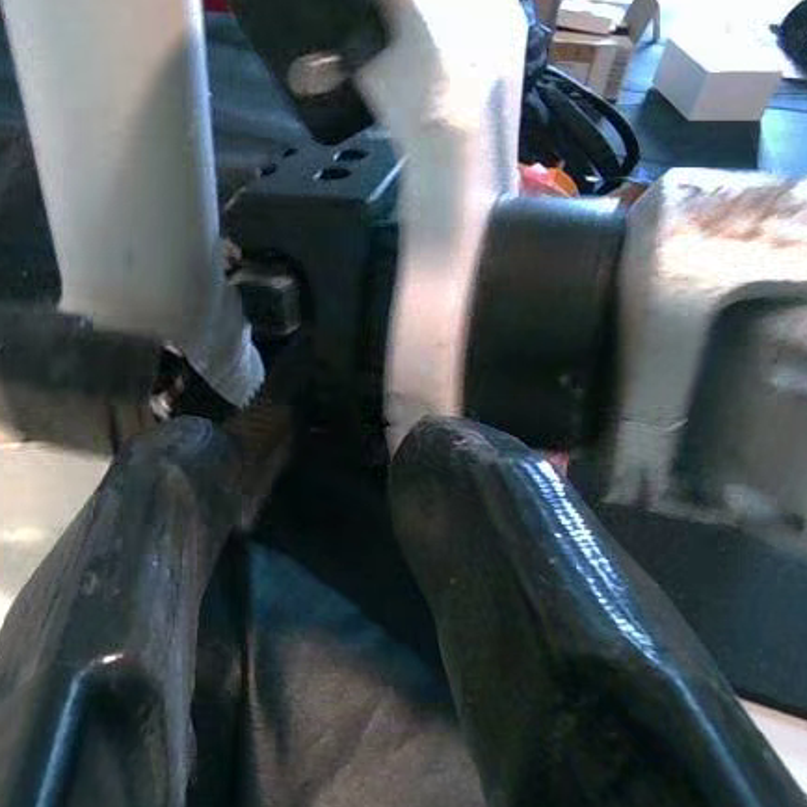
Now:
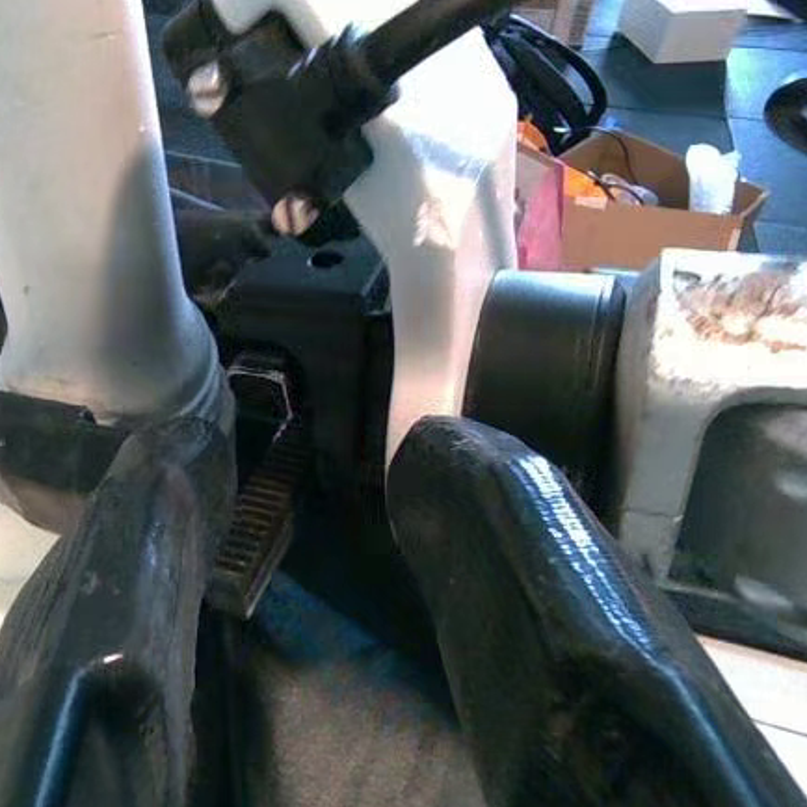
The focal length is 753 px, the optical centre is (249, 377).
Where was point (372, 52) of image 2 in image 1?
moved
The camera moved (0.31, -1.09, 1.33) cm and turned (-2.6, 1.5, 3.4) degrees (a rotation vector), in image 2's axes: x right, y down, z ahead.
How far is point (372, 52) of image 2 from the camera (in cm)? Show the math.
Match in image 1: it moved, so can't triangulate
Depth by eye ≈ 8.1 cm
